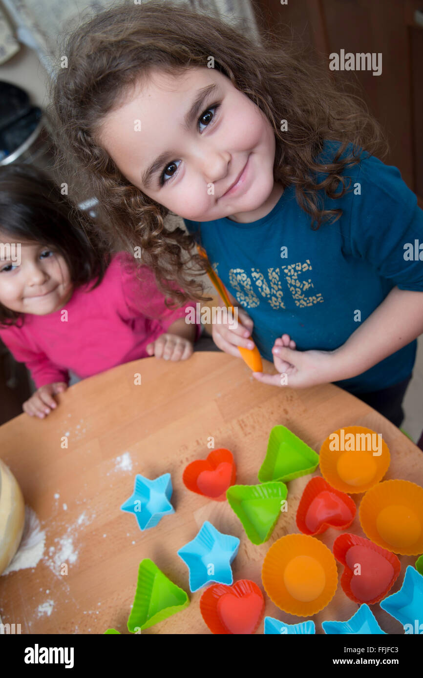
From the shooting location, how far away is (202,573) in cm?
58

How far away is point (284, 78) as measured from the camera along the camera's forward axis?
631 millimetres

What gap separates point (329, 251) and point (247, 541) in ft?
1.33

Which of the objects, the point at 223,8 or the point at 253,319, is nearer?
the point at 253,319

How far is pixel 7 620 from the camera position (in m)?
0.64

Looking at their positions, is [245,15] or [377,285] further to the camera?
[245,15]

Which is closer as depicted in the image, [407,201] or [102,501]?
[407,201]

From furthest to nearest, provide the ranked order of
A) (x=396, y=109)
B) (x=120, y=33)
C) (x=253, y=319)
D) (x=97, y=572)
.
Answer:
1. (x=396, y=109)
2. (x=253, y=319)
3. (x=97, y=572)
4. (x=120, y=33)

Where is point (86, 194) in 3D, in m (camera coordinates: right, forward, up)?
(-0.19, 0.74, 0.22)

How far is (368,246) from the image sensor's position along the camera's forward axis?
0.64m

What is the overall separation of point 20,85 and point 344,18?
162 centimetres

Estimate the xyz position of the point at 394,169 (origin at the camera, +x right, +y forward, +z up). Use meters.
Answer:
(0.24, 0.62, 0.22)

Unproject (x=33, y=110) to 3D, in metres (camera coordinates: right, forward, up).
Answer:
(-0.74, 1.96, 0.95)

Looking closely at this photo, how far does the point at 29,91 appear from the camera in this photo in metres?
2.29

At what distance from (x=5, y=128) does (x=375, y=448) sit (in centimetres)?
196

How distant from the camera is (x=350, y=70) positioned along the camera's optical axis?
4.65 ft

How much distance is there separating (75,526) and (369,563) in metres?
0.41

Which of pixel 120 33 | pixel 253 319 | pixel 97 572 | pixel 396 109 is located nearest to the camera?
pixel 120 33

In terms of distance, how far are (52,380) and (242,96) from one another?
2.52 feet

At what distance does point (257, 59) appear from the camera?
605 millimetres

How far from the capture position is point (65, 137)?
0.65 metres

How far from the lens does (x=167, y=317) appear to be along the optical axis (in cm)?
105

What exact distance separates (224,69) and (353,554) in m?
0.59
